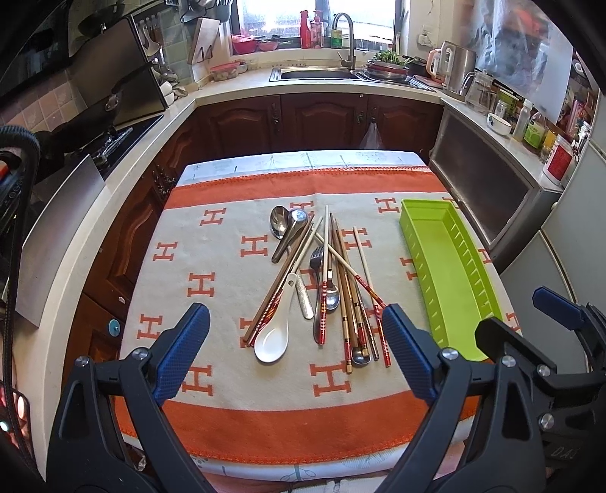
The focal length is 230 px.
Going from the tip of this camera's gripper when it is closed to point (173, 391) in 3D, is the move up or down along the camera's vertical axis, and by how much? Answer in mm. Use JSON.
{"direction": "down", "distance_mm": 25}

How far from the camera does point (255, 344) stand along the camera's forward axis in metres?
0.272

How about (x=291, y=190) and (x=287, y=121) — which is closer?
(x=291, y=190)

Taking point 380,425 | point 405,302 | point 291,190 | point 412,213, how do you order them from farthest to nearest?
point 291,190 > point 412,213 > point 405,302 > point 380,425

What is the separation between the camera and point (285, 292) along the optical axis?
12.94 inches

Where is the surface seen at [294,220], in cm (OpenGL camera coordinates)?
(-0.4, 3.0, -39.5)

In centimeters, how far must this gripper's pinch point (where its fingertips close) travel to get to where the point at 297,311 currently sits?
19.4

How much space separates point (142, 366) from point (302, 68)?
4.796 ft

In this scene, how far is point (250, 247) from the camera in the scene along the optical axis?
1.271ft

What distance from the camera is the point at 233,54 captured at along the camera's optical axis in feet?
3.464

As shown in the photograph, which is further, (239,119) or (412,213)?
(239,119)

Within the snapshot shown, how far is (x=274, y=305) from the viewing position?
1.029 feet

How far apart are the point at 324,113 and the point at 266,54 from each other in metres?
0.661

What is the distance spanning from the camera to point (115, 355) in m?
0.326

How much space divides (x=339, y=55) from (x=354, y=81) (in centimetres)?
47.9

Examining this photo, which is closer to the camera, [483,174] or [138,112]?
[483,174]

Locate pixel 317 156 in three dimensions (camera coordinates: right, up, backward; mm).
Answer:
(53, 209, -573)

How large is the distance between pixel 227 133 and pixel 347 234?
77.8 cm

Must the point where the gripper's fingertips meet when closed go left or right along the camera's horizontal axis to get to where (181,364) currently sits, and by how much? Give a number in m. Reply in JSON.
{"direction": "left", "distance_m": 0.048}

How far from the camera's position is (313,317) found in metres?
0.306

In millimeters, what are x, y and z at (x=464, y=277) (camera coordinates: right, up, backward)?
(291, -68, -323)

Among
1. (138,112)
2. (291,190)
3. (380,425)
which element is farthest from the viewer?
(138,112)

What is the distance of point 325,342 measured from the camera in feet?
0.924

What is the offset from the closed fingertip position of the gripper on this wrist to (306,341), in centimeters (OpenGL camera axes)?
(1.3, -10.0, -15.4)

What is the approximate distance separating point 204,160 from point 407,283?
0.933 meters

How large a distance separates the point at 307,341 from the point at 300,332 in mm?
15

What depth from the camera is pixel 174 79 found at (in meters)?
0.794
